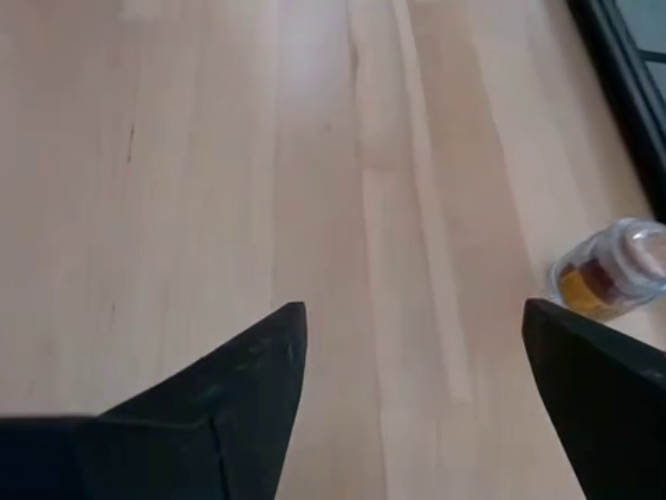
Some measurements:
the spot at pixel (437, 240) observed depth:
0.245 m
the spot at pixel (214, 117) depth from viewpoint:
0.261 m
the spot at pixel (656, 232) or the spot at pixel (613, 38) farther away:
the spot at pixel (613, 38)
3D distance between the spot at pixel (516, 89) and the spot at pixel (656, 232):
0.158 m
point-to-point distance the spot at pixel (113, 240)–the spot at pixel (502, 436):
0.204 m
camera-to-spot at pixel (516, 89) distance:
0.311 m
